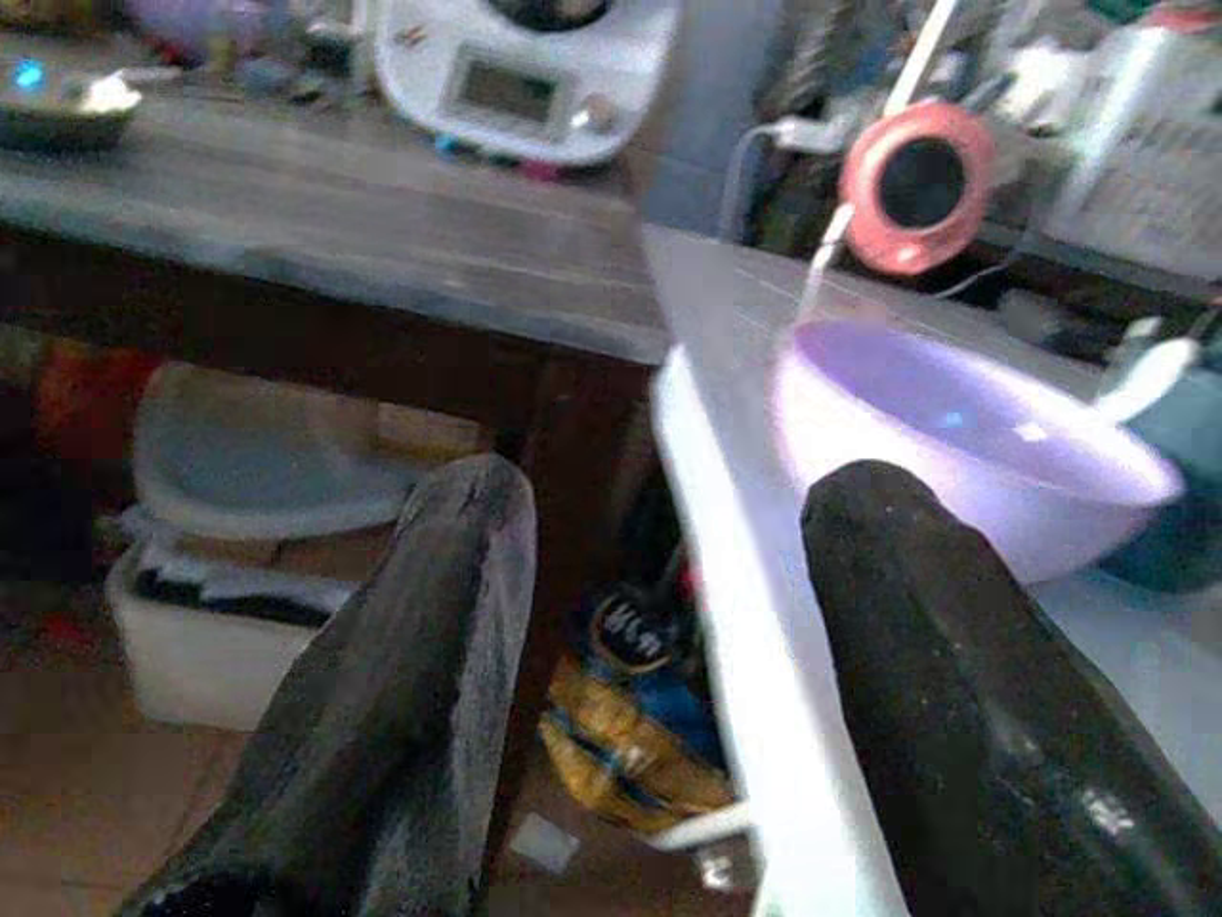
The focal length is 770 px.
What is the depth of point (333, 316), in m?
0.449
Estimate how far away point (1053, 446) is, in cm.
31.5
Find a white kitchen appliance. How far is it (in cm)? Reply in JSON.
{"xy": [499, 85], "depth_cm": 74.6}
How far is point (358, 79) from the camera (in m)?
0.879
